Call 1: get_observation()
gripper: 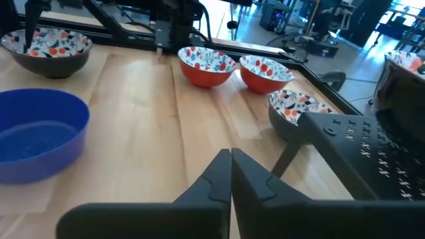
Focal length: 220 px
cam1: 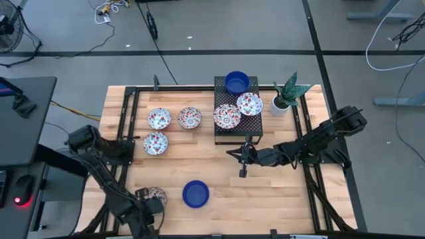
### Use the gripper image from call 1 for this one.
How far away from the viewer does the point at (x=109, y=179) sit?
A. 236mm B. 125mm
A. 236mm

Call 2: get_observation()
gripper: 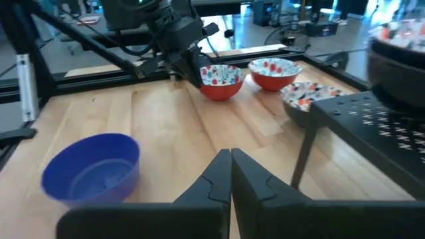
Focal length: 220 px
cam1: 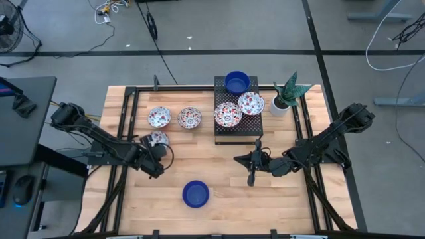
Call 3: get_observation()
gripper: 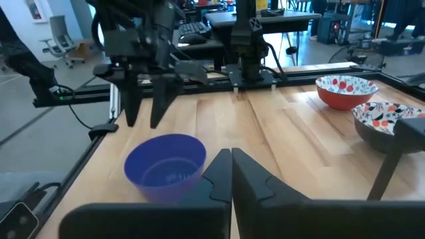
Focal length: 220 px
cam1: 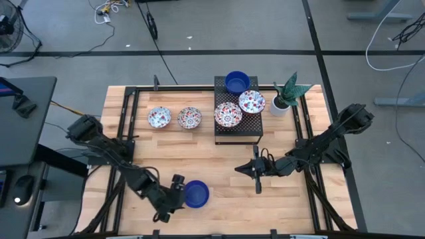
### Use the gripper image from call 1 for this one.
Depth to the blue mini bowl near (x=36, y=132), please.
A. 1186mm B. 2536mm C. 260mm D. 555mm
C. 260mm

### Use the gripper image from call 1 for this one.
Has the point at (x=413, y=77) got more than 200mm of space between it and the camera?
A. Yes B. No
B. No

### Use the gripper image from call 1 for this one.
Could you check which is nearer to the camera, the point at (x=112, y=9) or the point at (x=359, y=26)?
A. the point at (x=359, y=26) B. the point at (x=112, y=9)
B. the point at (x=112, y=9)

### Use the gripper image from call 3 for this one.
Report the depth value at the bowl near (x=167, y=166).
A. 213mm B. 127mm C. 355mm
C. 355mm

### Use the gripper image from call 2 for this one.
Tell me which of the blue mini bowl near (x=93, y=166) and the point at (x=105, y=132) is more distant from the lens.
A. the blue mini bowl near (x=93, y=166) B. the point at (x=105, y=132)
B. the point at (x=105, y=132)

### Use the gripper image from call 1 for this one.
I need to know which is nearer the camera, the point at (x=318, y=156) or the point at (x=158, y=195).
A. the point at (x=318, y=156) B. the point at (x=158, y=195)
B. the point at (x=158, y=195)

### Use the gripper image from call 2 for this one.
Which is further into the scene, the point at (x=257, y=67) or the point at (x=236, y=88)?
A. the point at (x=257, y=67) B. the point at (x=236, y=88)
A. the point at (x=257, y=67)

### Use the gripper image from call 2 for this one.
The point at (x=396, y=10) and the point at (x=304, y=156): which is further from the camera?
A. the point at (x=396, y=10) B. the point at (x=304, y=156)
A. the point at (x=396, y=10)

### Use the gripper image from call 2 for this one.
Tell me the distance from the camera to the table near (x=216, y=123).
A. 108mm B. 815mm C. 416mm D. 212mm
C. 416mm

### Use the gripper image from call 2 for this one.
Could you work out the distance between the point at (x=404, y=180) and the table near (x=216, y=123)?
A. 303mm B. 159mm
A. 303mm

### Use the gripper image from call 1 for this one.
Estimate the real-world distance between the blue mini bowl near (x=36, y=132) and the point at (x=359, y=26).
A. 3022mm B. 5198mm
B. 5198mm

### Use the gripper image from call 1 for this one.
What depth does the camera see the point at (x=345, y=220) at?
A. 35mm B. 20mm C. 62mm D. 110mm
A. 35mm

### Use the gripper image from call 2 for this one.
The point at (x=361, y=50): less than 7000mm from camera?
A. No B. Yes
B. Yes

